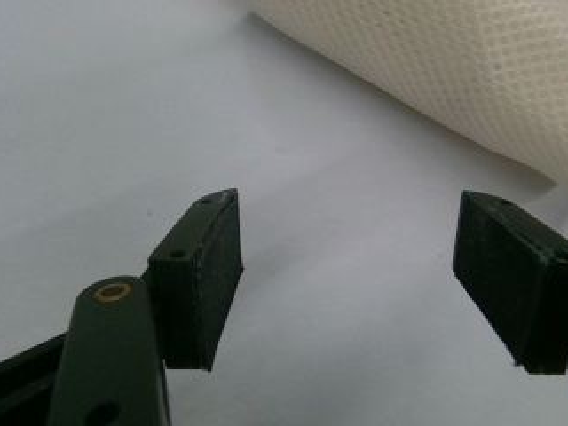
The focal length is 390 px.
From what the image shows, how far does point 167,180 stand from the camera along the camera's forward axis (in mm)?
155

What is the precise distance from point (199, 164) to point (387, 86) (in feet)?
0.296

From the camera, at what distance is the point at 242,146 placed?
0.165 meters

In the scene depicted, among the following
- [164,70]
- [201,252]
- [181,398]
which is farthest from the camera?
[164,70]

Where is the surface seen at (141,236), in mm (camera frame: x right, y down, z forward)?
(-53, 9, 146)

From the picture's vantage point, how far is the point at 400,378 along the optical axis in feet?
0.477

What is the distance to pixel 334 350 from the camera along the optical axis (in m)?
0.145

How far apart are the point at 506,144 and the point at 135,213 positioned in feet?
0.505

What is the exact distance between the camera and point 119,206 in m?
0.149

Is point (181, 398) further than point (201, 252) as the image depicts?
Yes

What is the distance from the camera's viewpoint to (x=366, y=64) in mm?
166

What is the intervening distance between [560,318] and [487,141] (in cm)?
11.6

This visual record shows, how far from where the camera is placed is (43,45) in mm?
165

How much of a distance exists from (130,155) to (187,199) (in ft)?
0.094

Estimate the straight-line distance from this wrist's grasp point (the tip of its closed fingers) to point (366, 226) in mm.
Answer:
56

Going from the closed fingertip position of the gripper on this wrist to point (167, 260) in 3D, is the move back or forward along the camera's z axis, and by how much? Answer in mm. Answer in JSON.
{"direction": "back", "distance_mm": 39}

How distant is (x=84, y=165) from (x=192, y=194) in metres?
0.041

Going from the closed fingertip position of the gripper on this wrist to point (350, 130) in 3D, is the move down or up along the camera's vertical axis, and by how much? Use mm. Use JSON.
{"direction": "up", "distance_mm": 40}

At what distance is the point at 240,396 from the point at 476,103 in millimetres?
144

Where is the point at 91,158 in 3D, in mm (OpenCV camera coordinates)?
(-74, -21, 153)

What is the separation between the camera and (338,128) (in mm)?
177

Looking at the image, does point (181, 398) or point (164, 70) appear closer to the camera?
point (181, 398)

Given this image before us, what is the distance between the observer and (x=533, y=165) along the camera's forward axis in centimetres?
16.1

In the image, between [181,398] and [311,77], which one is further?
[311,77]

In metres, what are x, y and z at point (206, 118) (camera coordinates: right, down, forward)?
(-0.033, -0.040, 0.167)

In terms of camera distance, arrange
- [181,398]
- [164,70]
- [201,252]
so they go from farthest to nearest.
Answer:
[164,70] → [181,398] → [201,252]

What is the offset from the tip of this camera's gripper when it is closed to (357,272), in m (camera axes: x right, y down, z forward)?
(0.013, 0.022, 0.046)
